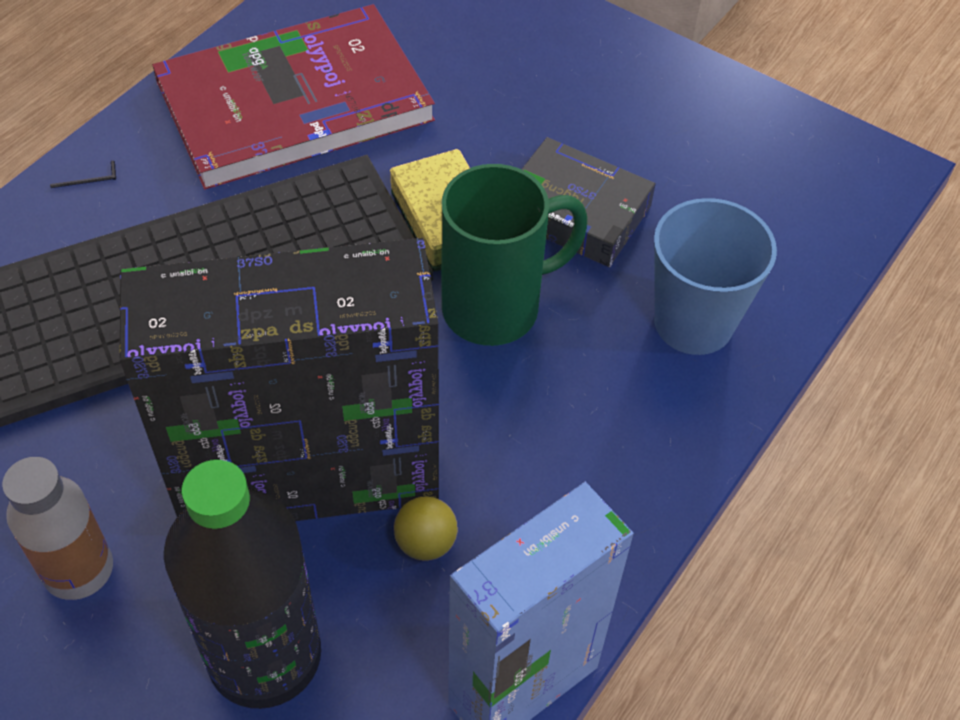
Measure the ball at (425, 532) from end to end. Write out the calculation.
Real size ≈ 3.8 cm
Edge pixels: (425, 497), (425, 559)
Size in pixels = 559 − 497 = 62 px
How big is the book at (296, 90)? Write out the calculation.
Real size ≈ 19.6 cm
Edge pixels: (177, 127), (406, 58)
Size in pixels = √((406 − 177)² + (127 − 58)²) = 239 px
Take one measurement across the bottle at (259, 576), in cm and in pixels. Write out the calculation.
Real size ≈ 6.7 cm
Edge pixels: (181, 608), (303, 559)
Size in pixels = √((303 − 181)² + (608 − 559)²) = 131 px
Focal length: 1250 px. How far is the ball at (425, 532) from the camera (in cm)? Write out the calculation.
Distance from the camera = focal length × real size / size in pixels = 1250 × 3.8 / 62 = 76.6 cm
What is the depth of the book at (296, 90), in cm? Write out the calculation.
Distance from the camera = focal length × real size / size in pixels = 1250 × 19.6 / 239 = 102.5 cm
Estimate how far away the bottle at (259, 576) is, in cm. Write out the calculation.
Distance from the camera = focal length × real size / size in pixels = 1250 × 6.7 / 131 = 63.9 cm
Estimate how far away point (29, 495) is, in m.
0.690
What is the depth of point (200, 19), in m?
2.057
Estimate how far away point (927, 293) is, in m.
1.759
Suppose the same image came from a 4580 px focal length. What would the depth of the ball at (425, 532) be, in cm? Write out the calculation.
Distance from the camera = focal length × real size / size in pixels = 4580 × 3.8 / 62 = 280.7 cm
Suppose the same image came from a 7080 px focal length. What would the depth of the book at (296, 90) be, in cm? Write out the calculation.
Distance from the camera = focal length × real size / size in pixels = 7080 × 19.6 / 239 = 580.6 cm
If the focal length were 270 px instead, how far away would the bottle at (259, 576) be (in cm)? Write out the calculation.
Distance from the camera = focal length × real size / size in pixels = 270 × 6.7 / 131 = 13.8 cm
